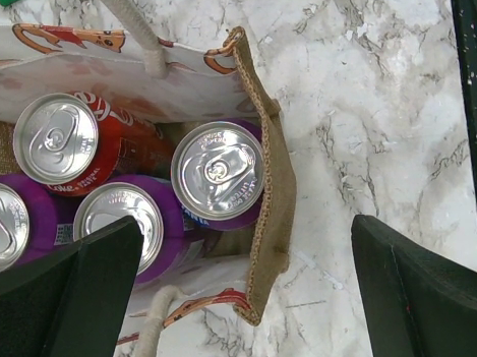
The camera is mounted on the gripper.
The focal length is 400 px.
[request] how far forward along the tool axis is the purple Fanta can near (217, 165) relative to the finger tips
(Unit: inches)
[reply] 2.4 inches
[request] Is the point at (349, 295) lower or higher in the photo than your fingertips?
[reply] lower
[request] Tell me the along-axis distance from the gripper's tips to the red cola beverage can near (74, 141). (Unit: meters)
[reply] 0.081 meters
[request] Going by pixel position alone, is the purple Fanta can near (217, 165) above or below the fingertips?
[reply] above
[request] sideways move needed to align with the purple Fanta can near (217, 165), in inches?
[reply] left: 0.7 inches
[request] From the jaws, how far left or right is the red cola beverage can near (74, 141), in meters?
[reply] left: 0.102 meters
